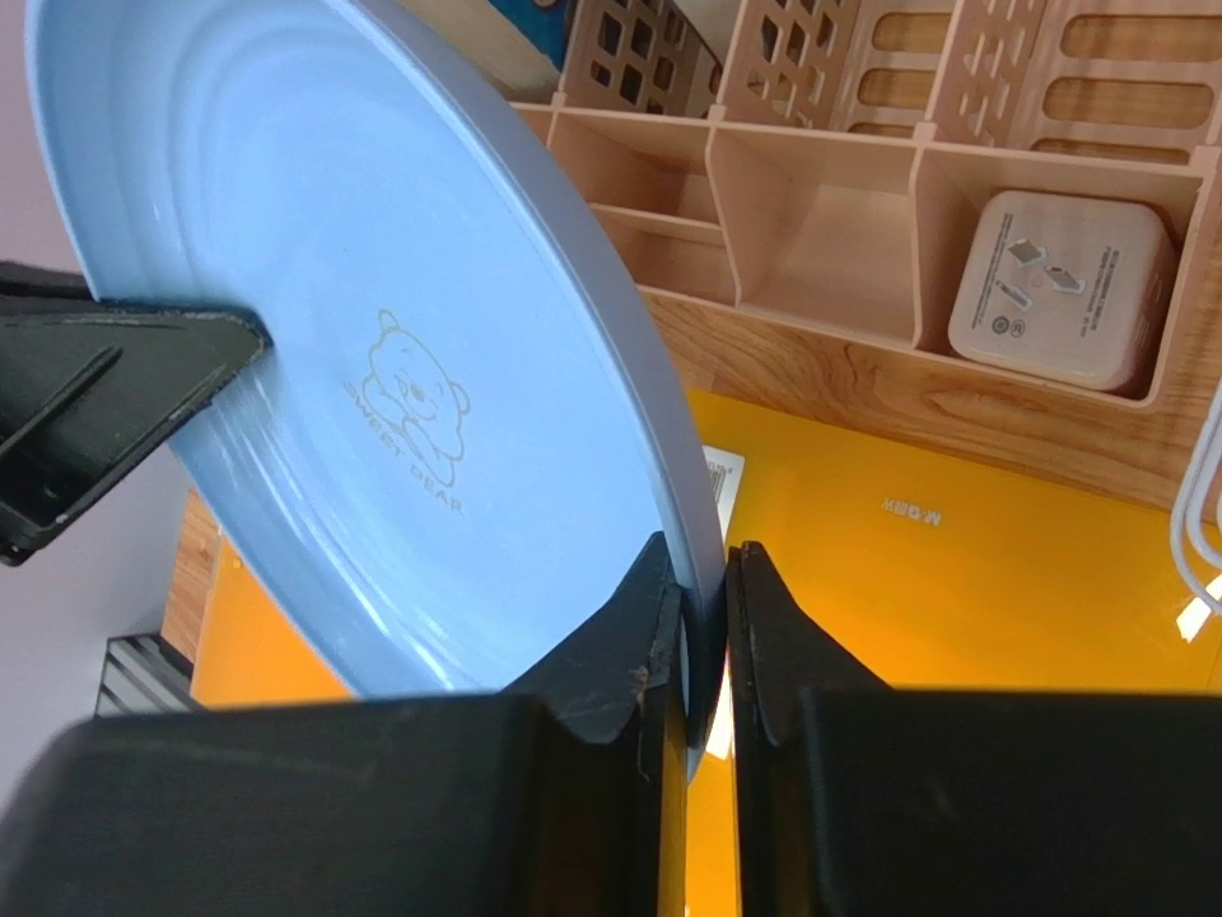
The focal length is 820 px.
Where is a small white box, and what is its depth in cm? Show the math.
Position in the image: (1071, 263)
Edges: (969, 260), (1165, 309)
Apparent size = sqrt((1165 - 969)**2 + (309 - 260)**2) = 202 px
Actual size ~ 6.3 cm
Depth = focal length * actual size / apparent size = 820 * 6.3 / 202 = 25.6 cm
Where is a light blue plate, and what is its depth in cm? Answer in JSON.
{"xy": [443, 460], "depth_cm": 19.2}
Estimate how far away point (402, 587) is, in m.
0.224
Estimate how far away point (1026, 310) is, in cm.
26.6
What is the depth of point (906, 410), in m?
0.351
